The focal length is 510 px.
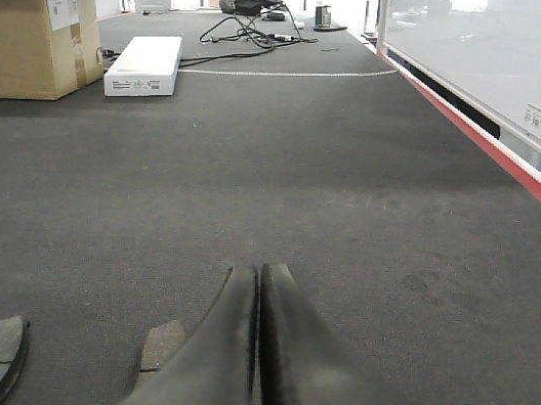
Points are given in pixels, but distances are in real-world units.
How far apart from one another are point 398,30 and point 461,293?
49.06 inches

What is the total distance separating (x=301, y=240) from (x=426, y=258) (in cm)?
11.9

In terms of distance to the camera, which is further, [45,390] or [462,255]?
[462,255]

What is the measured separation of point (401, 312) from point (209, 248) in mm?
188

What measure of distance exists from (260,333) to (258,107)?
904mm

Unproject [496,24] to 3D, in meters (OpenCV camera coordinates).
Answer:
(0.378, -0.301, 0.851)

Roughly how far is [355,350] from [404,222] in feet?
0.703

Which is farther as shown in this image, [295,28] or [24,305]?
[295,28]

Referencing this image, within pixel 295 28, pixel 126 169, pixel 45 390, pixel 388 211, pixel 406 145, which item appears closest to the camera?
pixel 45 390

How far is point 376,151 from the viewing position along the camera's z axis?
0.760 m

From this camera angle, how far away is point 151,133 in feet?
2.697

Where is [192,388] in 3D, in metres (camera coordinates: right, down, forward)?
(-0.011, 0.026, 0.074)

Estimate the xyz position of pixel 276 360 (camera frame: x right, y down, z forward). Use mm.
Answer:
(1, 27, 88)

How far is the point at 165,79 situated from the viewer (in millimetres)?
1042

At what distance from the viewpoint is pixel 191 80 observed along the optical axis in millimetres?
1202

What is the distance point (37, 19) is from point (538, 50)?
33.17 inches

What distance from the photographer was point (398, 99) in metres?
1.046

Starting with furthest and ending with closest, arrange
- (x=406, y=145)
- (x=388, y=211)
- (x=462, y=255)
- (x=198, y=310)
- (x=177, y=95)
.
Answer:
(x=177, y=95) > (x=406, y=145) > (x=388, y=211) > (x=462, y=255) > (x=198, y=310)

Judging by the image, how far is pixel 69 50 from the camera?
3.349ft

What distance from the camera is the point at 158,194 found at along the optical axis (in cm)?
60.6

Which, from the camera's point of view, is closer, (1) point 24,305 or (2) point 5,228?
(1) point 24,305

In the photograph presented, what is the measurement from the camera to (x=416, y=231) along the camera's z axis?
21.11 inches

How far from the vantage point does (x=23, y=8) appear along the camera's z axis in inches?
35.87
